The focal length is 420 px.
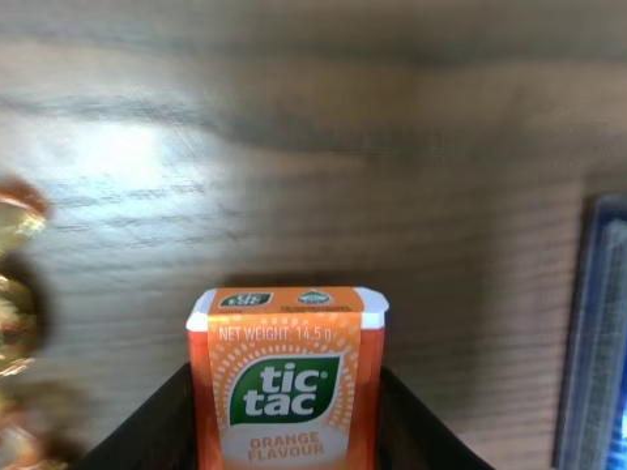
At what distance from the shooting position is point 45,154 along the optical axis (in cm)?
9.4

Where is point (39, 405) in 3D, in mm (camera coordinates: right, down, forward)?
(-72, 45, 105)

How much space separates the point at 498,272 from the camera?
0.115m

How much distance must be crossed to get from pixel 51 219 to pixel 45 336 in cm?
3.0

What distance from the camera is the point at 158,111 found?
0.315 feet

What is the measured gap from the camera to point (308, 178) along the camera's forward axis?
0.341ft

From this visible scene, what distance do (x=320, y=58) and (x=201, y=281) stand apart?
0.061 m

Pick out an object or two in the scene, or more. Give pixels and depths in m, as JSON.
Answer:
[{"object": "orange box", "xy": [288, 346], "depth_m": 0.079}]

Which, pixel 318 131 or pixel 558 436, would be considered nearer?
pixel 318 131

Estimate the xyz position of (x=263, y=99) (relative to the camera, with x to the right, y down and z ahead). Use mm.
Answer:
(-12, -32, 99)

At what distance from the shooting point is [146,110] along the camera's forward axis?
96mm

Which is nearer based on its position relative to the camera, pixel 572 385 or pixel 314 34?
pixel 314 34

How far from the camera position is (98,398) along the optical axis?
10.7 centimetres

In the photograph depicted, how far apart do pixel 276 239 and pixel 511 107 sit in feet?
0.217

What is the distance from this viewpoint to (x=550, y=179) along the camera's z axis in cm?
11.2

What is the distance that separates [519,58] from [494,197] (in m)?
0.034

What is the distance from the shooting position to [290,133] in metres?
0.101
